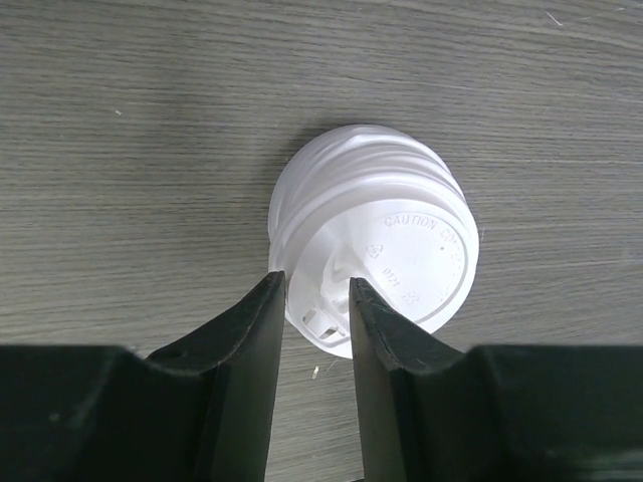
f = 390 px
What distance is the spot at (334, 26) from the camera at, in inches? Close to 6.5 inches.
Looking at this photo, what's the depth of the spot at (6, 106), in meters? Approximately 0.142 meters.
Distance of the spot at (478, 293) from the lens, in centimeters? Close to 24.4 centimeters.
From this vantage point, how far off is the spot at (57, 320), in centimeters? Maybe 17.2 centimeters.
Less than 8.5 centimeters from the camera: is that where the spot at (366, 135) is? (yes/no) No.
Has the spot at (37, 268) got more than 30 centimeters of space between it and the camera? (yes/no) No.
